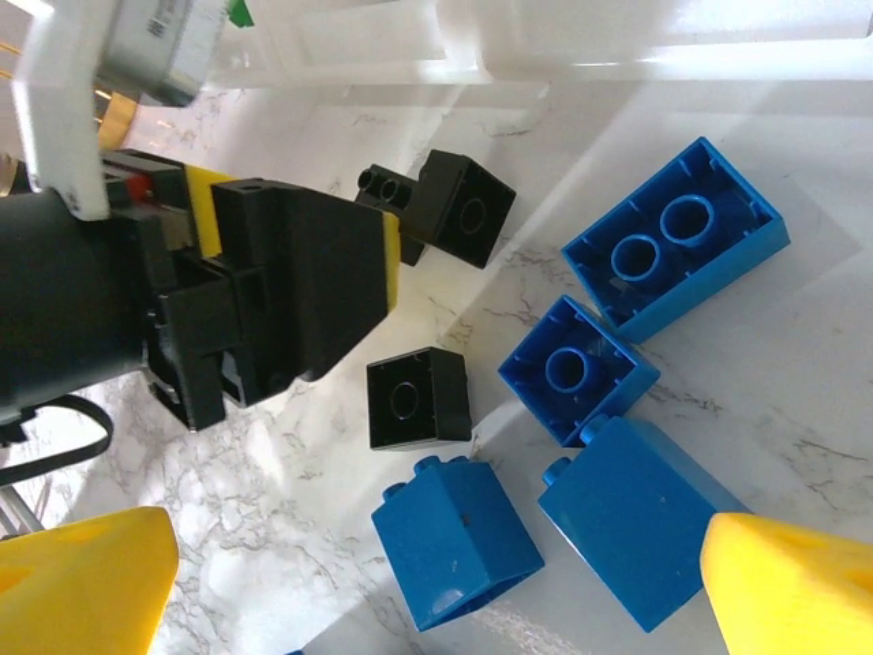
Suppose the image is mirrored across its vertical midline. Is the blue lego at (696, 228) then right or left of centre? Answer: Left.
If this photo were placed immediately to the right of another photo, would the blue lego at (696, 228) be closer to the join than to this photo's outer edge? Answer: No.
